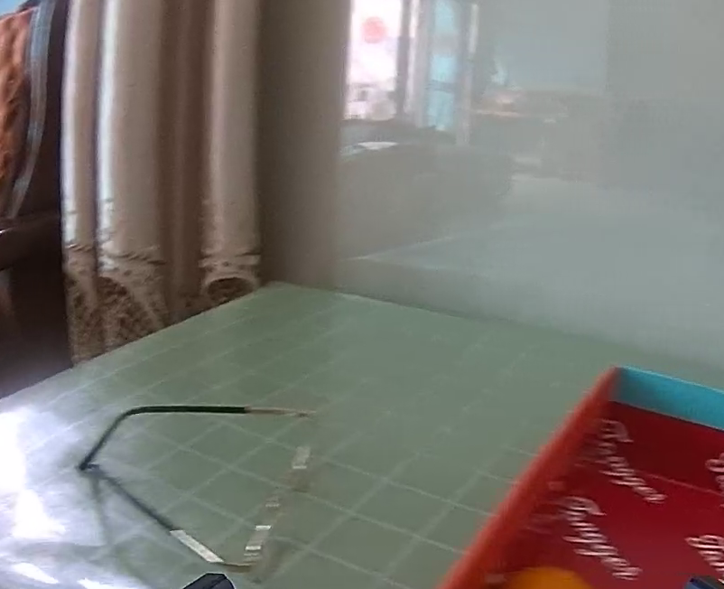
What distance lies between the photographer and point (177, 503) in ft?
0.992

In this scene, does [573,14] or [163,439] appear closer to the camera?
[163,439]

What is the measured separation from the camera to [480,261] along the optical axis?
1.996 ft

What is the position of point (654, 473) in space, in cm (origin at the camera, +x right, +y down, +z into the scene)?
(15.4, 9.2, 32.4)

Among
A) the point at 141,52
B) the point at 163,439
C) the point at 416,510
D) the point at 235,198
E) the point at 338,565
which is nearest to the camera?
the point at 338,565

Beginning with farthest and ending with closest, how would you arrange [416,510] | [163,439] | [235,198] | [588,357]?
[235,198] → [588,357] → [163,439] → [416,510]

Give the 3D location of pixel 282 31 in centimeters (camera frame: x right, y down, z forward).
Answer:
(-9.1, -28.2, 68.2)

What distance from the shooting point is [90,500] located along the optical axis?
300mm

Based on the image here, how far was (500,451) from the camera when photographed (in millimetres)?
355

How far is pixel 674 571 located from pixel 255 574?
17.8cm

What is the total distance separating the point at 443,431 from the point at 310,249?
0.372m

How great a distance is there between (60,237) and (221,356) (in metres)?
0.363

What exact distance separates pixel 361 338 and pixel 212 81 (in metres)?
0.311

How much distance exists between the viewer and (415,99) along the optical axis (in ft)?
2.014

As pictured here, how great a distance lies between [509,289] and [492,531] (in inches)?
16.53

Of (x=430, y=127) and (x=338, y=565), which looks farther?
(x=430, y=127)

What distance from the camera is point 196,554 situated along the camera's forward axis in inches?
10.43

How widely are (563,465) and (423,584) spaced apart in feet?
0.255

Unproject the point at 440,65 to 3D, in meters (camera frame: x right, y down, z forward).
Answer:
(0.065, -0.212, 0.594)

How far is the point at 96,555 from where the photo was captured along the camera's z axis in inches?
10.30

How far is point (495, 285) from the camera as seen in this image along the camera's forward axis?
60.5 cm

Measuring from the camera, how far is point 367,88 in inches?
25.20
